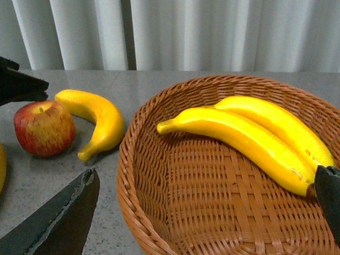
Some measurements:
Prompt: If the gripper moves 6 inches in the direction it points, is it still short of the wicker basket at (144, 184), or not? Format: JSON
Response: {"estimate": false}

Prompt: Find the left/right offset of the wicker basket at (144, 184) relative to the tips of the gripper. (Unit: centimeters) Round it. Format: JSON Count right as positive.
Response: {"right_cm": -4}

